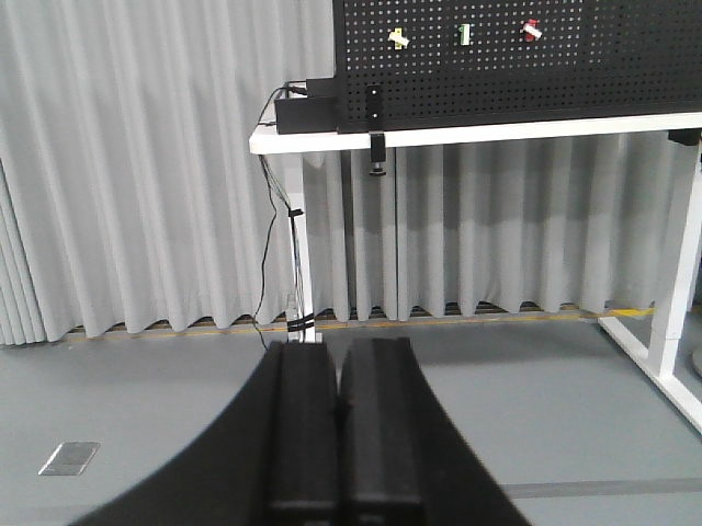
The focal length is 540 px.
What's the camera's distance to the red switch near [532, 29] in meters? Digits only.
1.02

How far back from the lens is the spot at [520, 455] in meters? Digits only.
1.39

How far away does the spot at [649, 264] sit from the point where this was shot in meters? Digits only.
1.98

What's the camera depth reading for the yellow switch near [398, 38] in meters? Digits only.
1.02

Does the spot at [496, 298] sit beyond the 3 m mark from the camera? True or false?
False

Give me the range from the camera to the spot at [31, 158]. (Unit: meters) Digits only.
1.82

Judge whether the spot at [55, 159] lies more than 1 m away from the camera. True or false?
True

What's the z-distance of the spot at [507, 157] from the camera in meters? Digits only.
1.83

